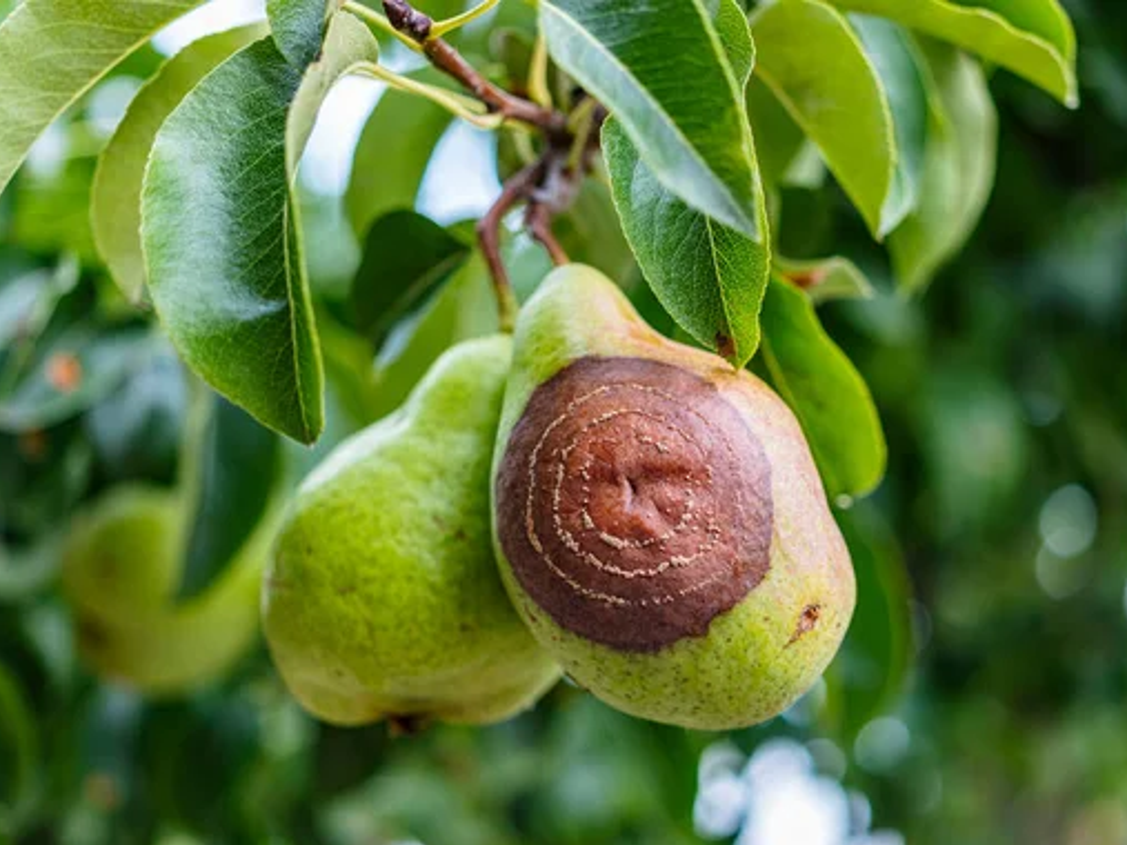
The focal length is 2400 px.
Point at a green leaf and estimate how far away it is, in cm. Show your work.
Location: (245, 227)
Opposite edges: (236, 401), (254, 45)
Size in the image = sqrt((254 - 236)**2 + (401 - 45)**2) = 356 px
Real size ~ 6.7 cm
Distance from the camera = focal length * real size / size in the image = 2400 * 6.7 / 356 = 45.2 cm
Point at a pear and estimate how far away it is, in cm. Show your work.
Location: (659, 519)
Opposite edges: (539, 292), (770, 714)
Size in the image = sqrt((770 - 539)**2 + (714 - 292)**2) = 481 px
Real size ~ 9.1 cm
Distance from the camera = focal length * real size / size in the image = 2400 * 9.1 / 481 = 45.4 cm
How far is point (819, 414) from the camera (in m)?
0.547
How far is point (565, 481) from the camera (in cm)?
45.6
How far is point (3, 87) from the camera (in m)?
0.478
